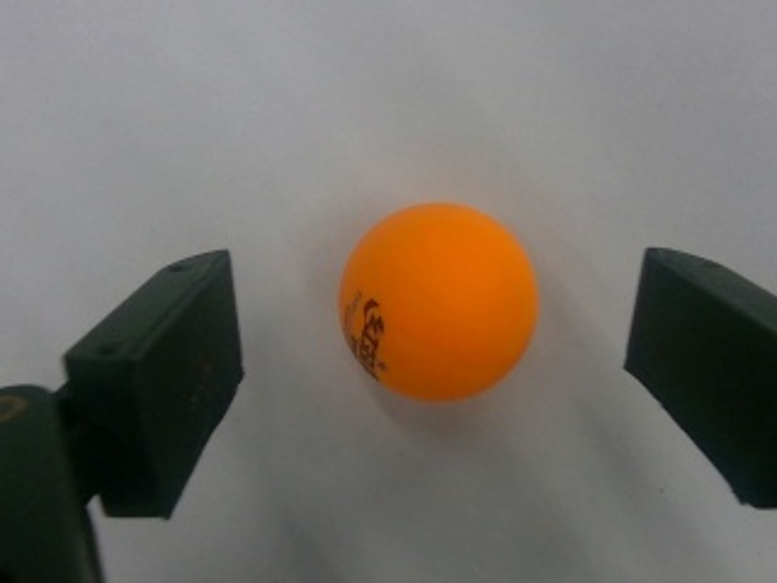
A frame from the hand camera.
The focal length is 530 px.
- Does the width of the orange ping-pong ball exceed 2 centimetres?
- yes
